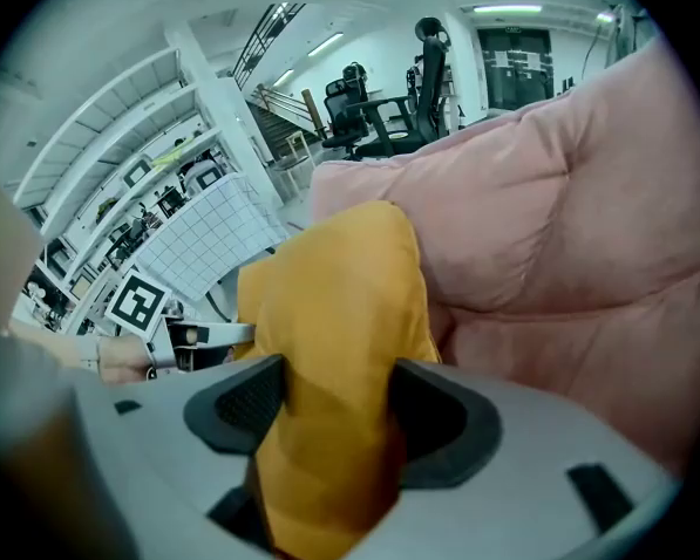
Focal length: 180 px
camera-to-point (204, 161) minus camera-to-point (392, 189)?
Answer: ~874 millimetres.
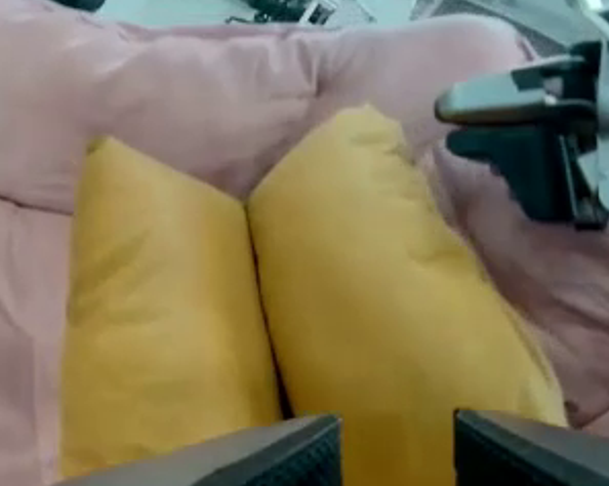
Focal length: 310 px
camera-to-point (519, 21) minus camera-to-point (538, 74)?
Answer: ~3209 millimetres.
